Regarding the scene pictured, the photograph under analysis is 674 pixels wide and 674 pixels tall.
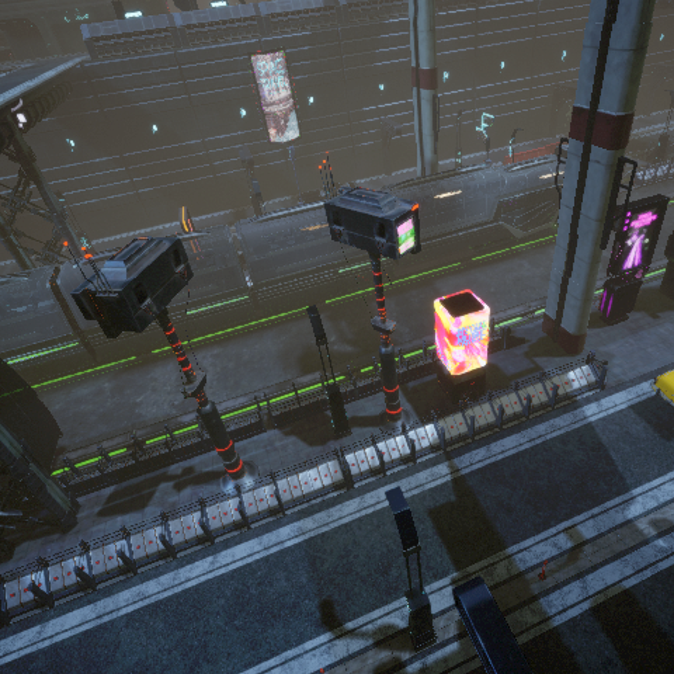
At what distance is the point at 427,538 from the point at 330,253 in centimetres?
1666

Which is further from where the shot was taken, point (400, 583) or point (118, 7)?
point (118, 7)

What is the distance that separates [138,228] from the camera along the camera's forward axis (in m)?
38.2

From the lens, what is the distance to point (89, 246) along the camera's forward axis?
33557 millimetres

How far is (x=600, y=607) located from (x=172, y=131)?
1488 inches

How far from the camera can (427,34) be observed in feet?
75.1

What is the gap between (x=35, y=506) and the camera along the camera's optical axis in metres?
17.9

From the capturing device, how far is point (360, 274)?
84.2ft

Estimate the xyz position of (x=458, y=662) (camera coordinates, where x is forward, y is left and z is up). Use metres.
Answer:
(11.88, -3.20, -8.36)

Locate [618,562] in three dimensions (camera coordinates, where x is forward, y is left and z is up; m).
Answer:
(12.82, -8.29, -6.58)

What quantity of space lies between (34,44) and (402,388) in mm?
43275

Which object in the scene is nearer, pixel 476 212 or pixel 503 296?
pixel 503 296

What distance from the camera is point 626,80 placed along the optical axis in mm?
12381

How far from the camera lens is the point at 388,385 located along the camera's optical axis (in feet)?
54.8

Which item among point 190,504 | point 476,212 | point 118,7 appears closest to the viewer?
point 190,504

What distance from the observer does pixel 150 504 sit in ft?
57.0

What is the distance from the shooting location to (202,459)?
60.8 feet

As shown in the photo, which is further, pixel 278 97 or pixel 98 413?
pixel 278 97

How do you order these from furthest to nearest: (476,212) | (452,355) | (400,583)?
(476,212) → (452,355) → (400,583)

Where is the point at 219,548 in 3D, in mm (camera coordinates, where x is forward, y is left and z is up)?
(15570, 3715, -6832)

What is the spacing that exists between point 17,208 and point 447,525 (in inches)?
950

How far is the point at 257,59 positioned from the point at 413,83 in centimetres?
1383

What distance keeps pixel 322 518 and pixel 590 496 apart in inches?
352
